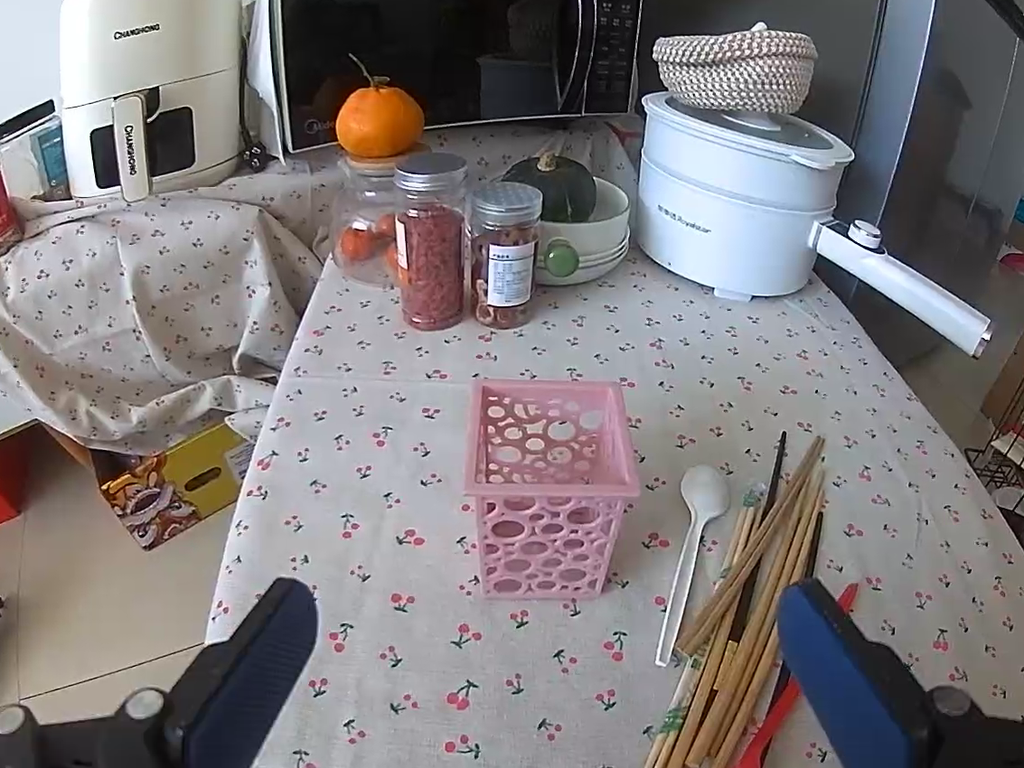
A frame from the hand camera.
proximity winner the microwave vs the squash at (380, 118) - The squash
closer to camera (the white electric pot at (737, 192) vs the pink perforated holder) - The pink perforated holder
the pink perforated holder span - 11.7 centimetres
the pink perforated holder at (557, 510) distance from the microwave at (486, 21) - 55.7 centimetres
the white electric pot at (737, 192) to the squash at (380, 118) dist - 33.2 centimetres
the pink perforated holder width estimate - 7.3 centimetres
